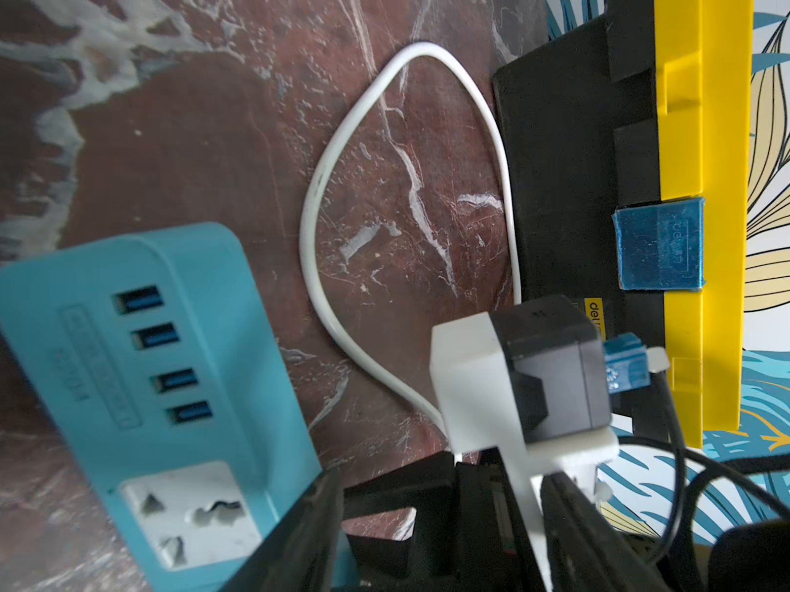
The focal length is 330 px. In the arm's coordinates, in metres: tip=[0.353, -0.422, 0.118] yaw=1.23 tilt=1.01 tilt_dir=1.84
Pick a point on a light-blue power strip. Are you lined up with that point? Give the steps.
Light-blue power strip: pixel (132, 321)
Going straight down, the gripper lands at: (271, 415)
Gap right in the image ≈ -0.058 m
Gap up in the image ≈ 0.044 m
Image right, in the arm's axes = (cos(yaw), sin(yaw)) = (cos(1.23), sin(1.23)) = (0.334, 0.942)
Image up, in the arm's axes = (-sin(yaw), cos(yaw)) = (-0.942, 0.334)
Move = gap right × image right + gap up × image up = -0.058 × (0.334, 0.942) + 0.044 × (-0.942, 0.334) = (-0.061, -0.040) m
New position = tip + move = (0.353, -0.422) + (-0.061, -0.040) = (0.292, -0.462) m
Length of the move = √((-0.061)² + (-0.040)²) = 0.073 m
Lined up (within 0.02 m)? 0.073 ≥ 0.02, so no
